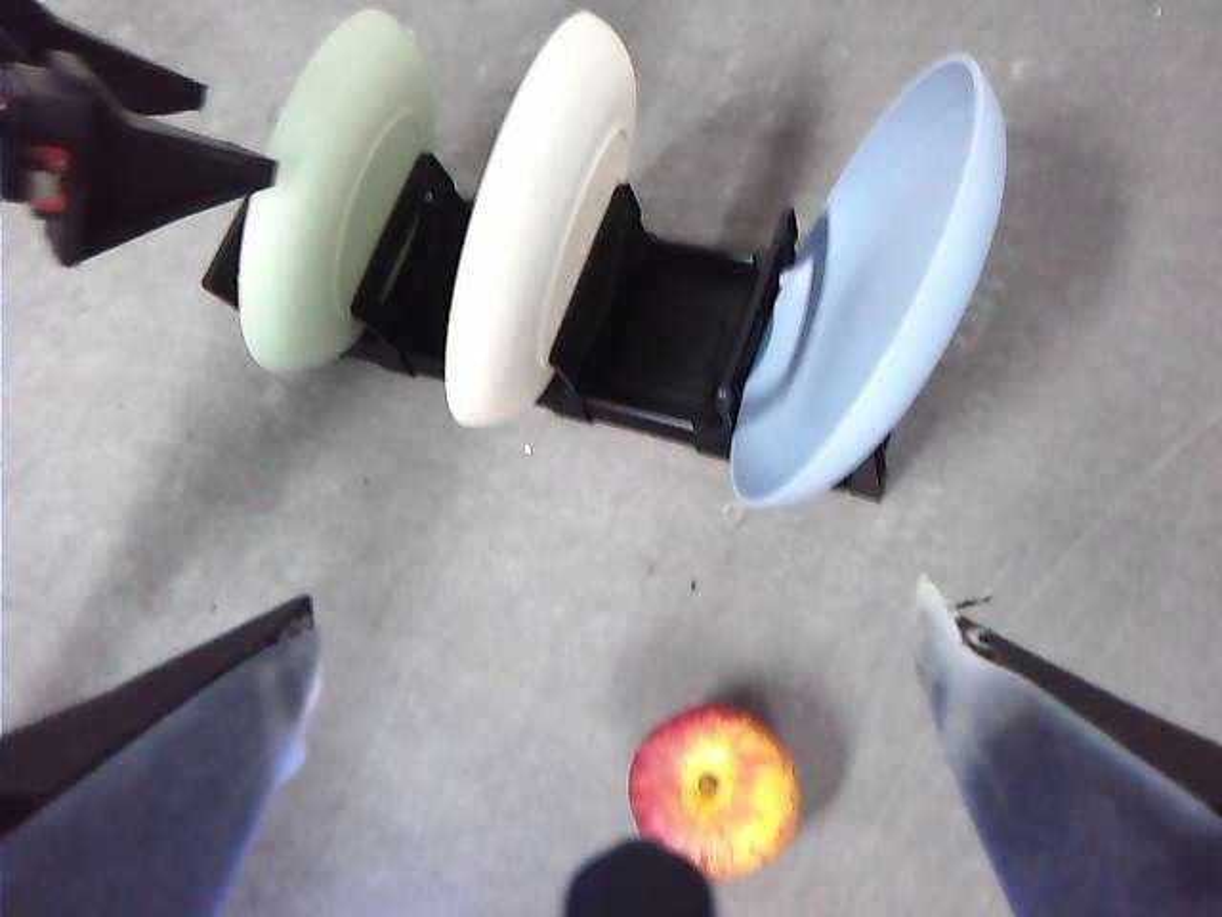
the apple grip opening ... 3 in.
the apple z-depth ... 14 in.
